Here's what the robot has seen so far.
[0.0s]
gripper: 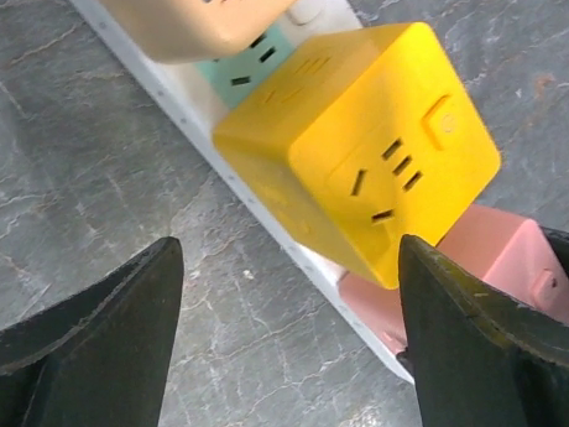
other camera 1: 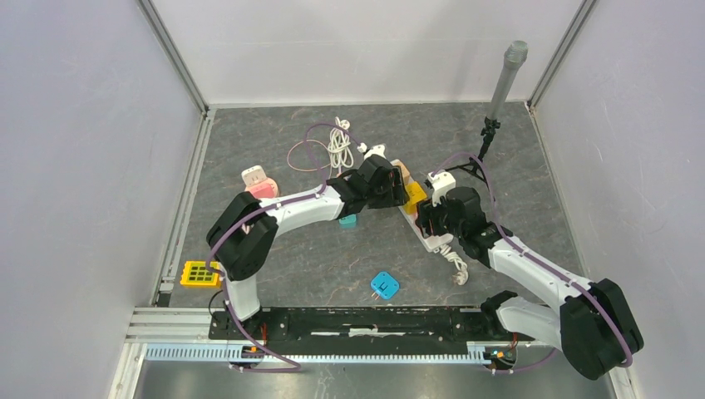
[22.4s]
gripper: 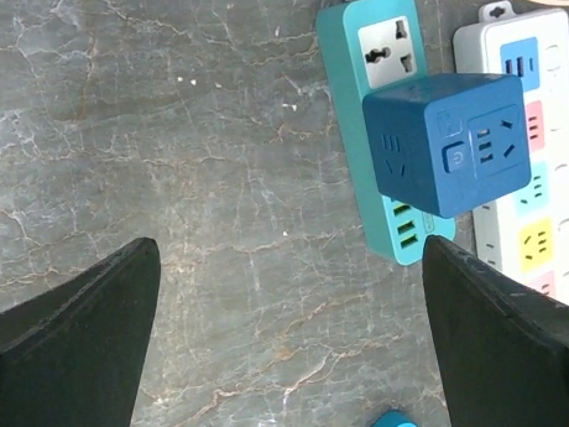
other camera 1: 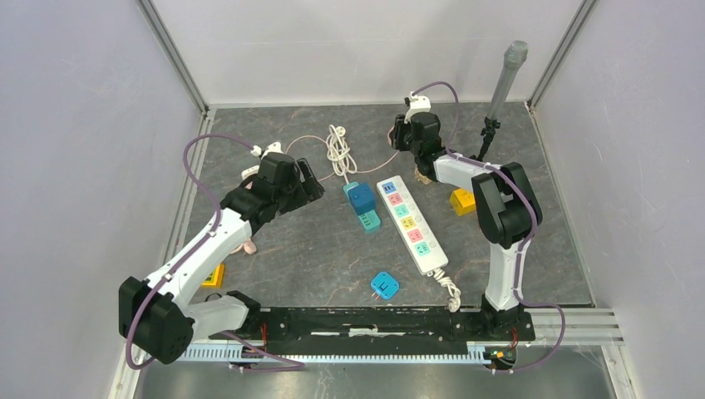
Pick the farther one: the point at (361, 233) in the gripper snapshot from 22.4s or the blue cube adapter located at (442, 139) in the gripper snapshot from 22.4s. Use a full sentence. Comparing how far the point at (361, 233) in the gripper snapshot from 22.4s and the blue cube adapter located at (442, 139) in the gripper snapshot from 22.4s are from the camera, the farther is the point at (361, 233) in the gripper snapshot from 22.4s.
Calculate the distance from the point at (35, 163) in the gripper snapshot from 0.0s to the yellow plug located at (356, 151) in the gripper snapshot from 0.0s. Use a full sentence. As the crow flies, the point at (35, 163) in the gripper snapshot from 0.0s to the yellow plug located at (356, 151) in the gripper snapshot from 0.0s is 11.6 centimetres.
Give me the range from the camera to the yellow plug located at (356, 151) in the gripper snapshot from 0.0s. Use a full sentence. The yellow plug located at (356, 151) in the gripper snapshot from 0.0s lies at roughly 14.4 centimetres from the camera.
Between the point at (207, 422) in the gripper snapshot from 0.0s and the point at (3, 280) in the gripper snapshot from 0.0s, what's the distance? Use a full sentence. Between the point at (207, 422) in the gripper snapshot from 0.0s and the point at (3, 280) in the gripper snapshot from 0.0s, the distance is 10.8 centimetres.
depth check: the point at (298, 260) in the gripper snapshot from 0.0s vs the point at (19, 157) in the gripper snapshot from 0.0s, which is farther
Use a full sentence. Between the point at (298, 260) in the gripper snapshot from 0.0s and the point at (19, 157) in the gripper snapshot from 0.0s, the one lying at greater depth is the point at (298, 260) in the gripper snapshot from 0.0s.
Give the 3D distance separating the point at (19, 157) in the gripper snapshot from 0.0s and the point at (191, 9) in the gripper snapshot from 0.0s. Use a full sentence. Taking depth into account, the point at (19, 157) in the gripper snapshot from 0.0s and the point at (191, 9) in the gripper snapshot from 0.0s are 10.3 centimetres apart.
